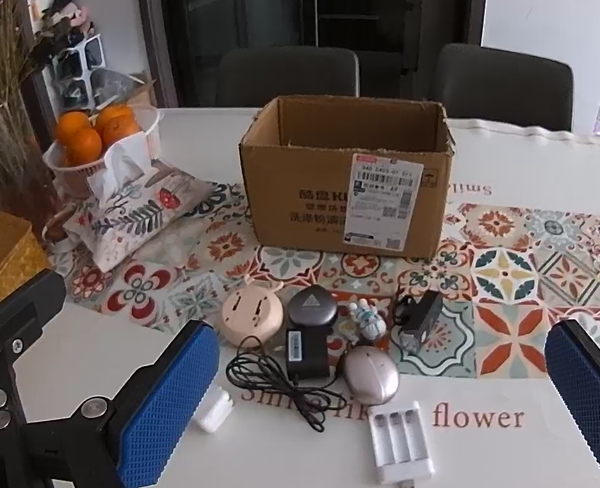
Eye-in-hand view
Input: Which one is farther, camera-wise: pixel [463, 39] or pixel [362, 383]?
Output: Pixel [463, 39].
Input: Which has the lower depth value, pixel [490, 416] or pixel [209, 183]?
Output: Pixel [490, 416].
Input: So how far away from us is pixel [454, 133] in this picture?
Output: Around 72.0 cm.
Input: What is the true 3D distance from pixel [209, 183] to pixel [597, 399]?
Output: Around 65.8 cm.
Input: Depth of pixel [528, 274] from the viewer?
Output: Around 44.0 cm.
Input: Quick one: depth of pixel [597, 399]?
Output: Around 6.8 cm.
